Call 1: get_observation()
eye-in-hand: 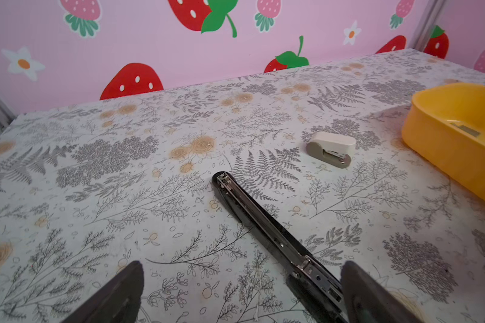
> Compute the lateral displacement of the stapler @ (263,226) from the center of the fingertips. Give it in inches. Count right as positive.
+0.9
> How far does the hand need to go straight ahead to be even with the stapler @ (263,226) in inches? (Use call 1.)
3.9
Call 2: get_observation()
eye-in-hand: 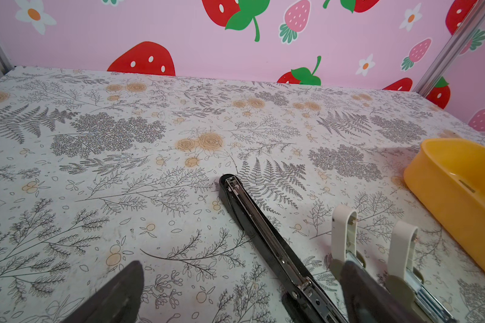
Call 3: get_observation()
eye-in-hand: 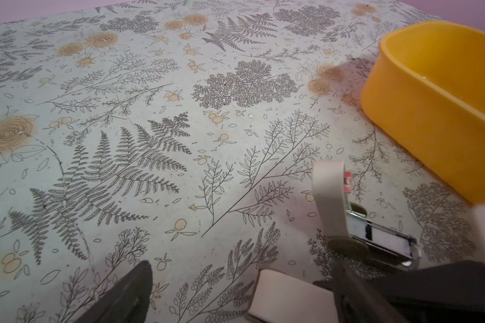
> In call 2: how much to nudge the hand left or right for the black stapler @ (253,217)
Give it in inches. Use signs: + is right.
+0.5
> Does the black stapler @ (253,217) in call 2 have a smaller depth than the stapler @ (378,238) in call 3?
no
